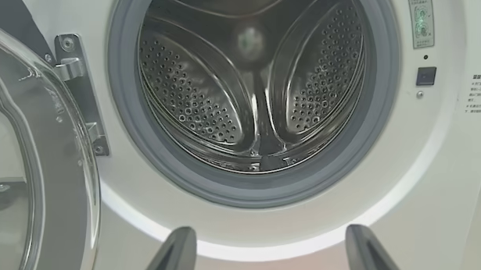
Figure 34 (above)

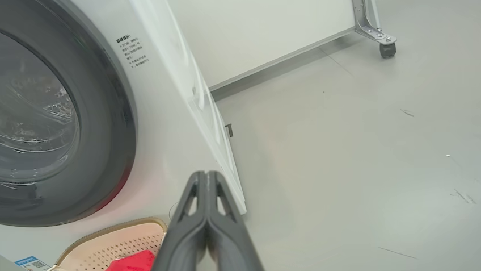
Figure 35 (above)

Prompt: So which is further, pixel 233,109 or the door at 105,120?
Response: Pixel 233,109

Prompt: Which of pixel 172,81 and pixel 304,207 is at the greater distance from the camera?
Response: Pixel 304,207

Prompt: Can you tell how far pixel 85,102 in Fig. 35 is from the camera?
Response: 0.359m

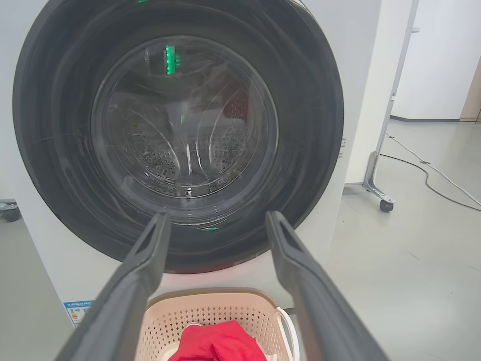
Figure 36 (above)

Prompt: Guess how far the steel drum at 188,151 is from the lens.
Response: 0.410m

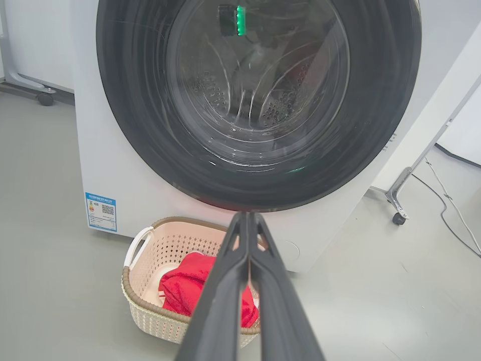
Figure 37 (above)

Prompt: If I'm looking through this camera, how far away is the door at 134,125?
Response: 0.378m

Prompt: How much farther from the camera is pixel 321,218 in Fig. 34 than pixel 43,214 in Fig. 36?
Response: 0.123m

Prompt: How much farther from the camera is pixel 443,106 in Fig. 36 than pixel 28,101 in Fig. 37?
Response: 1.780m

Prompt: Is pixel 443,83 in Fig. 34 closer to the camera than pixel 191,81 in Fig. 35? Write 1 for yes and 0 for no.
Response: 1

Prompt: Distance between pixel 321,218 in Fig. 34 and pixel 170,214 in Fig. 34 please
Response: 0.190m

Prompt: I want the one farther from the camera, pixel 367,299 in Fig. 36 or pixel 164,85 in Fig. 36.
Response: Pixel 367,299 in Fig. 36

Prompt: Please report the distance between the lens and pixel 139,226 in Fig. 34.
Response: 0.457m

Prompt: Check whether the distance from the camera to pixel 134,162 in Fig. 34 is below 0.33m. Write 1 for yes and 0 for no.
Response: 0

